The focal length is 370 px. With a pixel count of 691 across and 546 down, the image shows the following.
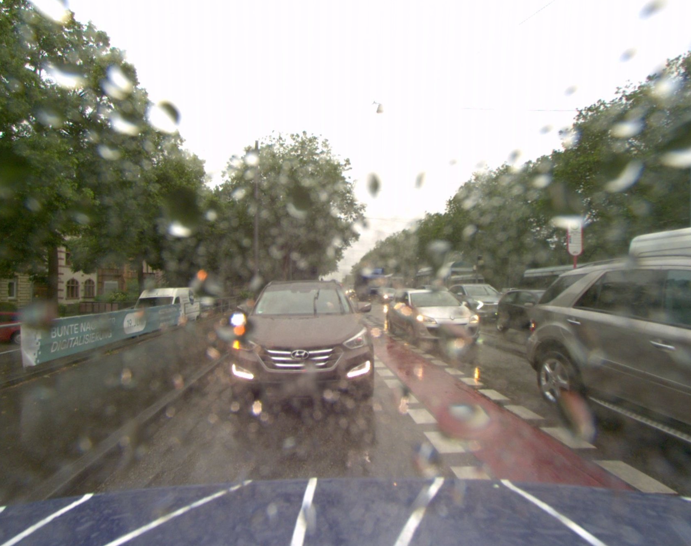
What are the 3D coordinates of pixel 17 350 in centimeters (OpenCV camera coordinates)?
(-513, 120, 534)

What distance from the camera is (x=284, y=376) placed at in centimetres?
438

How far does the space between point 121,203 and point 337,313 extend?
676 inches

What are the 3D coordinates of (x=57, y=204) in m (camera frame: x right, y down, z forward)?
(-8.86, -2.09, 10.84)

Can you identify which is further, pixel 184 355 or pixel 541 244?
pixel 541 244

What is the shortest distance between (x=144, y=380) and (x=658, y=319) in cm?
692

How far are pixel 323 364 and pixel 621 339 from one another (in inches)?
115

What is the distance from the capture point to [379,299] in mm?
38460

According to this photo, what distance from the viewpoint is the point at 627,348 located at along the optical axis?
3630 millimetres

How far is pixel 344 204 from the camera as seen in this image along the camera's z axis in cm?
4214

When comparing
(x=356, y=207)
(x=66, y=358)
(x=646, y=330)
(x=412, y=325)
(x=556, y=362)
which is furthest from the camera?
(x=356, y=207)

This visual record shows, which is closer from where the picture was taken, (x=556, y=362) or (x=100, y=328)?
(x=556, y=362)

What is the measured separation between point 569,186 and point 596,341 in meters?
41.2

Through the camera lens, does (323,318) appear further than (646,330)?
Yes

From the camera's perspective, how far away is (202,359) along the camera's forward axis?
26.3ft

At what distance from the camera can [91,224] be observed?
61.6 feet

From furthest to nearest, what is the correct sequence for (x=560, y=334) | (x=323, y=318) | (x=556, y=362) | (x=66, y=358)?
(x=66, y=358)
(x=323, y=318)
(x=556, y=362)
(x=560, y=334)

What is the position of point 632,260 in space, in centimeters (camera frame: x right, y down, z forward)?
(538, -22, 764)

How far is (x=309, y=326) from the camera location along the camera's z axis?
524 cm

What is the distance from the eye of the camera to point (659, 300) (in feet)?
11.7

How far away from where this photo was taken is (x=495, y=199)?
54.6 m

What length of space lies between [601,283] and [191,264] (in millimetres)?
39845

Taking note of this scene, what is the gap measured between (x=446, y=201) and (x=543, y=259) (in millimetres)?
25677
